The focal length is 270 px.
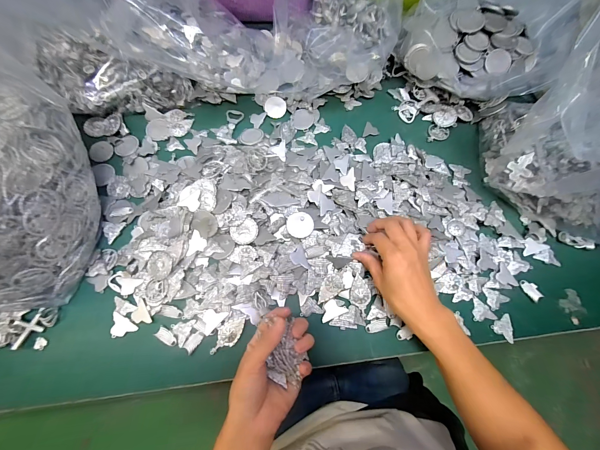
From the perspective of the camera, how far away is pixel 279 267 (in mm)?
364

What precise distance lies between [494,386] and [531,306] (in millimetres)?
152

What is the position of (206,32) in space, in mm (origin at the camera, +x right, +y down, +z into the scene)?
(-155, -321, 449)

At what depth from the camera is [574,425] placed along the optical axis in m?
0.935

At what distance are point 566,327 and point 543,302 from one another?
4.5 centimetres

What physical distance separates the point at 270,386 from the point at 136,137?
0.422 m

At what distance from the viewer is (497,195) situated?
1.383 ft

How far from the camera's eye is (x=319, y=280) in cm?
36.1

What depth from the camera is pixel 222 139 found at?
0.446 metres

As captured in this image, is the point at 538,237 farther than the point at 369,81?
No

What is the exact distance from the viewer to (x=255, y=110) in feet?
1.524

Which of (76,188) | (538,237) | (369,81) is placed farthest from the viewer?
(369,81)

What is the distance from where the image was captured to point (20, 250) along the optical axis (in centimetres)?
28.6

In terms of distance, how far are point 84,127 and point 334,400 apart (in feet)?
1.948

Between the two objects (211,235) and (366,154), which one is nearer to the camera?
(211,235)

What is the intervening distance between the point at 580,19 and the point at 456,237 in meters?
0.438

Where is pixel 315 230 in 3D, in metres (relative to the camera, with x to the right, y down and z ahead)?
(0.022, 0.007, 0.381)

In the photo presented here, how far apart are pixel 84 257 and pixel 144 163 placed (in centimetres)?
16.1

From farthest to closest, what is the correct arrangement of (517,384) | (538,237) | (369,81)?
(517,384)
(369,81)
(538,237)

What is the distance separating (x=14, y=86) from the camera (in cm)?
32.2

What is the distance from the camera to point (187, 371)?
36.5cm

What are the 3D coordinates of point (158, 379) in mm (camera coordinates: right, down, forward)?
(-181, 198, 346)
